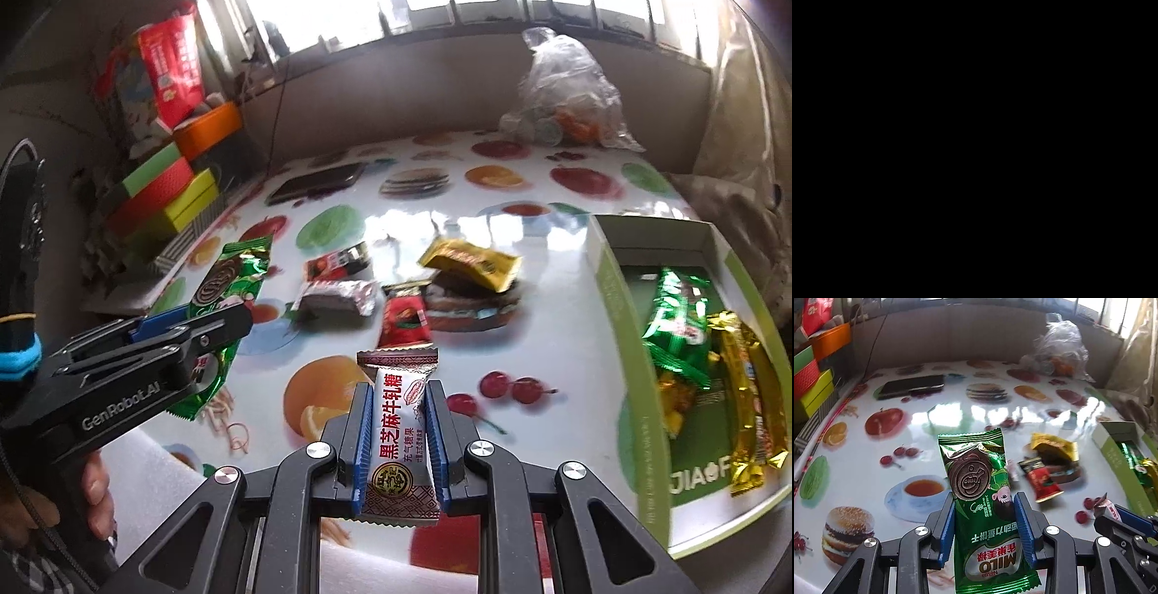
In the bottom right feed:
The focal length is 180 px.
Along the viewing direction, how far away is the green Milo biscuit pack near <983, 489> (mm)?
113 mm
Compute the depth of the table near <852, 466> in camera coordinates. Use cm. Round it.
23 cm
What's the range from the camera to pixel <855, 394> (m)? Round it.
0.39 m
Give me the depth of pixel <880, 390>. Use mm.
393 mm
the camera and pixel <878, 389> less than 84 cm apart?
Yep
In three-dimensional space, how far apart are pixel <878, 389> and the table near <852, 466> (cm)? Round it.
26 cm
